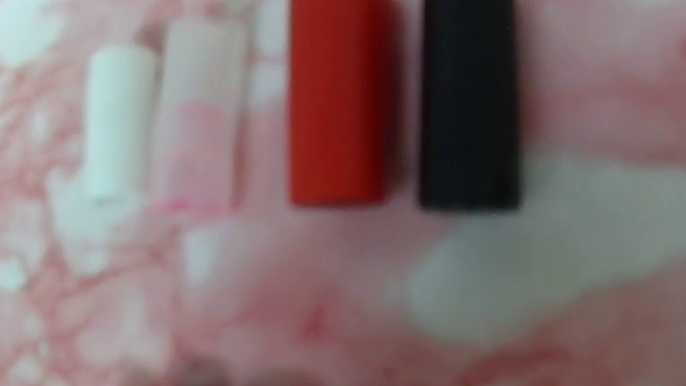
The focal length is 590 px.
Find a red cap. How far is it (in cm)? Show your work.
Location: (344, 79)
Endpoints: (289, 86), (394, 86)
Span in pixels = 394 - 289 = 105 px
Physical span ≈ 1.6 cm
Depth = focal length × physical span / span in pixels = 590 × 1.6 / 105 = 9.0 cm
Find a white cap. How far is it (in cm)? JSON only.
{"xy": [121, 73], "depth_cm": 10.1}
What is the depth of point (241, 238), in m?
0.106
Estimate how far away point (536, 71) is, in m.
0.088
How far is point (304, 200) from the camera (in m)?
0.088
